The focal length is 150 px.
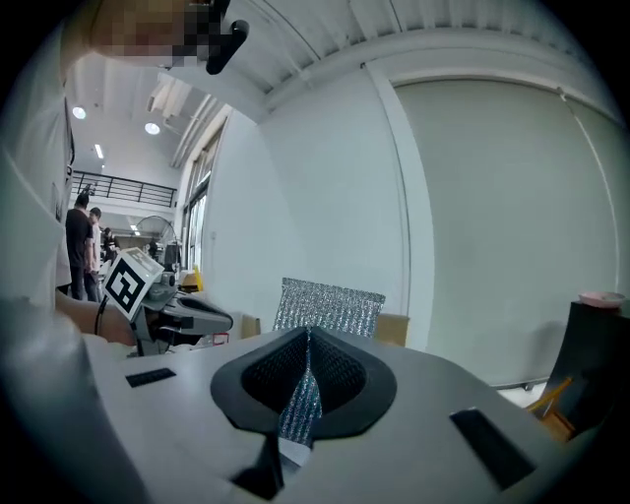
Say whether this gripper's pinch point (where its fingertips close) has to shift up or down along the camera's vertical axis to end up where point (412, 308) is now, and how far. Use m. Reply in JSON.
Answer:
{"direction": "down", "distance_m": 0.173}

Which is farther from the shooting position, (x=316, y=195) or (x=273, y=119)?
(x=273, y=119)

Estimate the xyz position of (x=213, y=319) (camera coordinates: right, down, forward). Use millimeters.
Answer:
(-153, 102, 186)

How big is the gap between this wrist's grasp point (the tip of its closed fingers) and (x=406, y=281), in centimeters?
58.6

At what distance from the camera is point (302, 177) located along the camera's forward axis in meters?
0.861

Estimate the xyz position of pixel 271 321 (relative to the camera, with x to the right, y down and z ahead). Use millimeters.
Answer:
(-299, 475, 938)

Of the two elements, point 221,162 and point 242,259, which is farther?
point 221,162

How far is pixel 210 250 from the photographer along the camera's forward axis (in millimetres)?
1515

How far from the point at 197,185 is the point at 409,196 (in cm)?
400.3

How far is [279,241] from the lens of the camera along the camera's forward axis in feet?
3.049

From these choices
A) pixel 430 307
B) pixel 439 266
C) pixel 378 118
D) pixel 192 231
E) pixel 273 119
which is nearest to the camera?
pixel 430 307

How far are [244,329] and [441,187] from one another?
156.3 cm

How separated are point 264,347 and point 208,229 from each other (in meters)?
2.008

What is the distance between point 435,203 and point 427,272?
32.9 centimetres

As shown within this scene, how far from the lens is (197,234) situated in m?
2.524

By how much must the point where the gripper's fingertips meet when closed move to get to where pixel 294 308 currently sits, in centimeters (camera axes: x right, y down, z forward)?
(-1.0, -0.5, 1.5)

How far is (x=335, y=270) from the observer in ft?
2.383

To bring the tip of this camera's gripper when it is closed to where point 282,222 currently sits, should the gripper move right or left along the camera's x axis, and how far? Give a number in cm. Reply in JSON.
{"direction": "left", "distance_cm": 20.4}

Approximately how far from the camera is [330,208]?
757 millimetres

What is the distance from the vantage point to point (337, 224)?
73.3 cm

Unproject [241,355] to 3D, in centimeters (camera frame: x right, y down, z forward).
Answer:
(-3.6, 5.2, 6.0)

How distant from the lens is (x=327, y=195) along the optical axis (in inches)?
30.34

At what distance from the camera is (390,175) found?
0.604m

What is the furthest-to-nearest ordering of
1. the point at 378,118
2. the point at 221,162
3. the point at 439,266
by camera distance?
the point at 221,162 > the point at 378,118 > the point at 439,266

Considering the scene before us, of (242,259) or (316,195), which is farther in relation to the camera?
(242,259)

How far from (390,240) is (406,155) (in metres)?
0.405

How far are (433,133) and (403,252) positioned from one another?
26.99 inches
